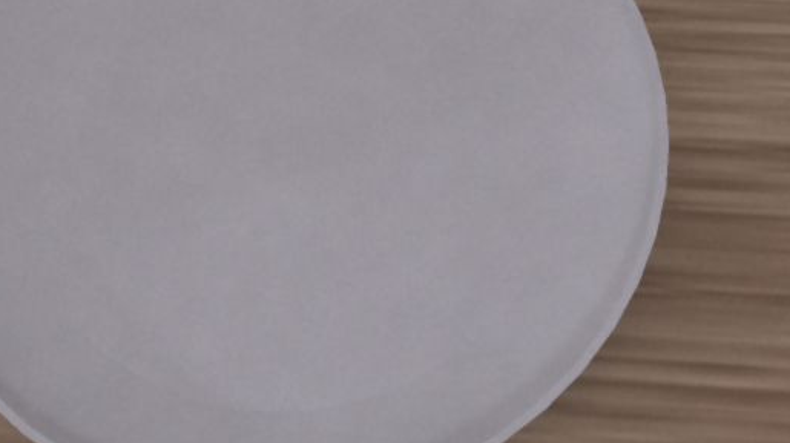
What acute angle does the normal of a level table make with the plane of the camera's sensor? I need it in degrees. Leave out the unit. 71
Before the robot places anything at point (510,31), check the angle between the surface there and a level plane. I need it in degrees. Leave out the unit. 0
